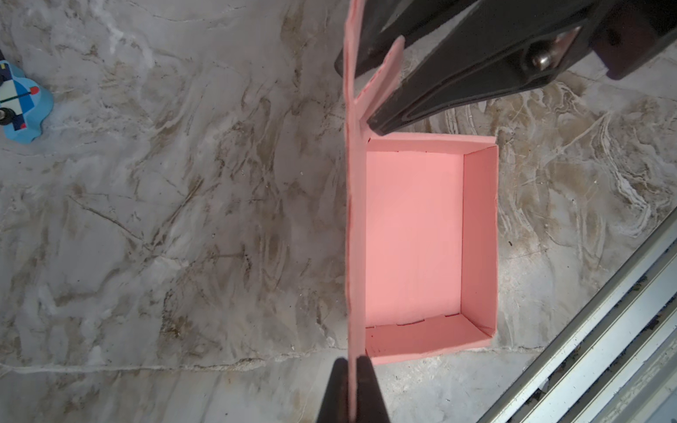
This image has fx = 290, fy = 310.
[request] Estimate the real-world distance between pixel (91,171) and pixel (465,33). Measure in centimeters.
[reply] 36.5
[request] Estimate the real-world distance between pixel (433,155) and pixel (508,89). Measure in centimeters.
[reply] 13.7
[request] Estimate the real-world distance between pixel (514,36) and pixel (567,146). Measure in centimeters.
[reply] 25.2
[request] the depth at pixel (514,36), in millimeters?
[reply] 84
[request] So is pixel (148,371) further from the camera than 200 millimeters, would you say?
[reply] Yep
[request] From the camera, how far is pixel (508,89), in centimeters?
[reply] 12.2
